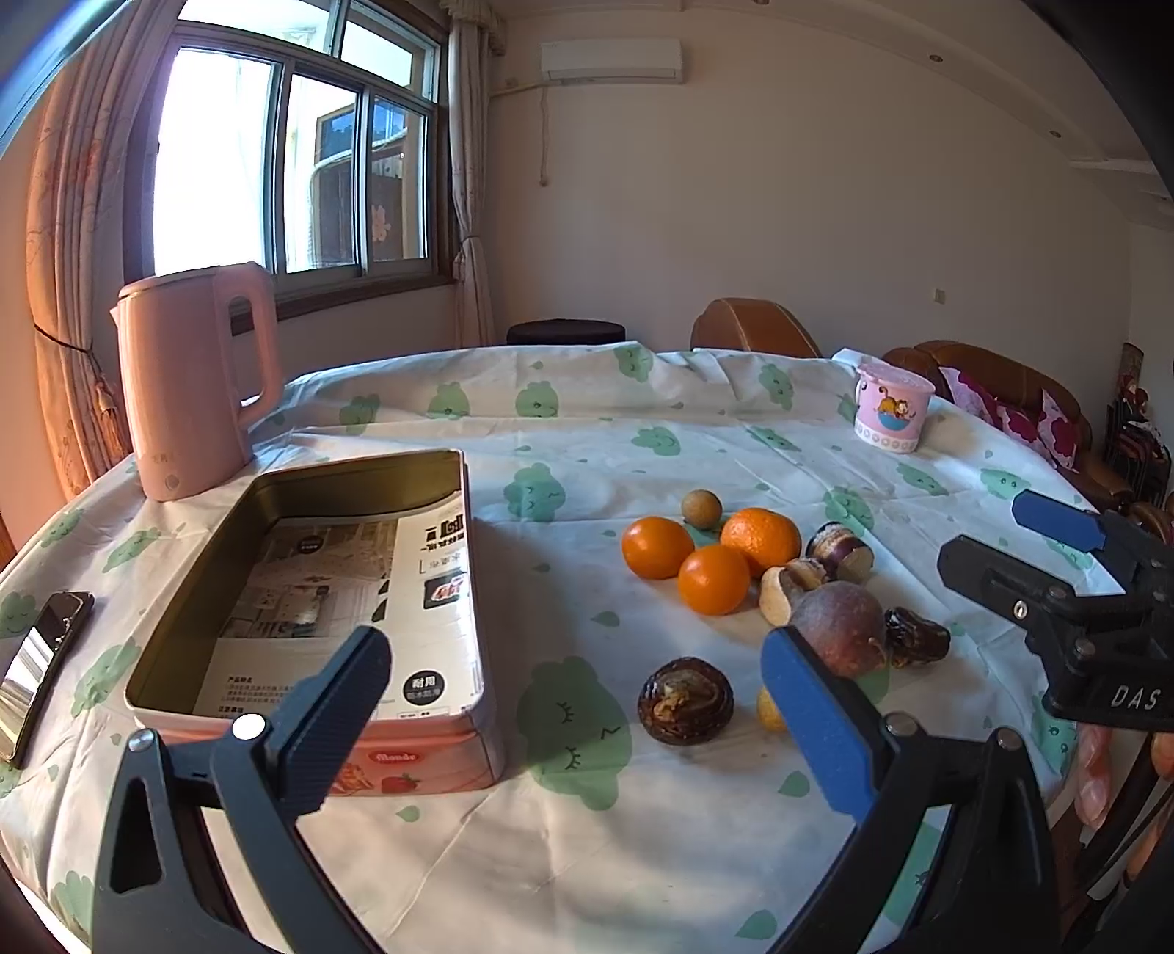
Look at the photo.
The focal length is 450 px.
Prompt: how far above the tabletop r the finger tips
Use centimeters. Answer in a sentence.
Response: The fingertips are 6 centimetres off the tabletop.

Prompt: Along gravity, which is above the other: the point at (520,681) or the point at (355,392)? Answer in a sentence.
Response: The one that's higher is the point at (355,392).

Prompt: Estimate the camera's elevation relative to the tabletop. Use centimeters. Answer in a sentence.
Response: The camera is 16 centimetres above the tabletop.

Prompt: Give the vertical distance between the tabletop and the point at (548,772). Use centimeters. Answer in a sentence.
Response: Measured up from the tabletop, the point at (548,772) is at 0 centimetres.

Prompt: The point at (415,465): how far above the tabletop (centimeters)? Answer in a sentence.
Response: Measured up from the tabletop, the point at (415,465) is at 3 centimetres.

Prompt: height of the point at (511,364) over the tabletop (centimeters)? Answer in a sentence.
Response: The point at (511,364) is 5 centimetres above the tabletop.

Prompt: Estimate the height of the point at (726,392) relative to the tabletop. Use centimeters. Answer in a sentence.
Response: Relative to the tabletop, the height of the point at (726,392) is 2 centimetres.

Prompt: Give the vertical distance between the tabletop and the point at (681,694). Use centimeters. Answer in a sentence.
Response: Relative to the tabletop, the height of the point at (681,694) is 2 centimetres.

